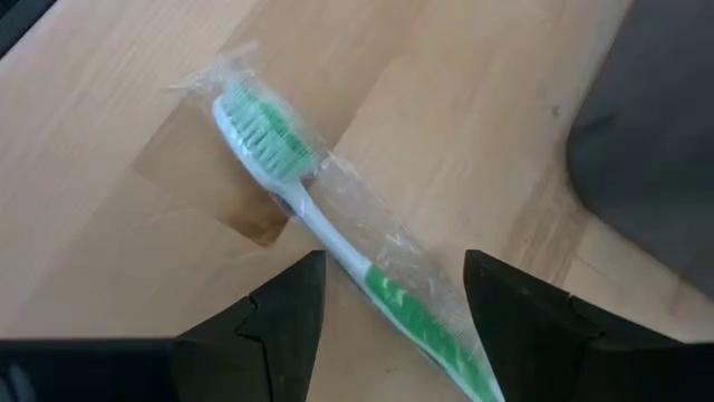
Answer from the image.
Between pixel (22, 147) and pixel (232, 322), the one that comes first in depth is pixel (232, 322).
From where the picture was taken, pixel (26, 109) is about 9.7 centimetres away.
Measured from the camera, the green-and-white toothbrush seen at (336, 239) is 10.8 centimetres away.
